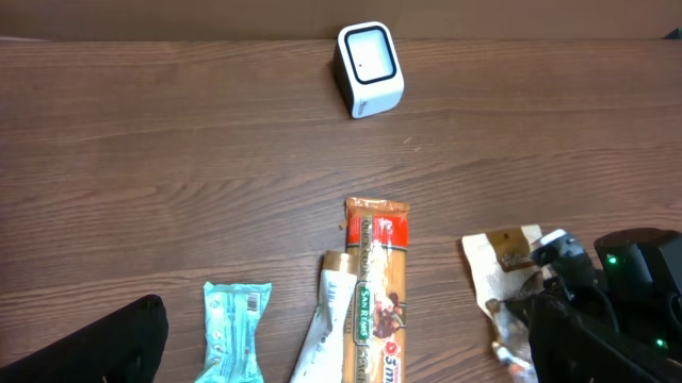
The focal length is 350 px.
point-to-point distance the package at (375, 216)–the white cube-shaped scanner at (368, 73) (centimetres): 22
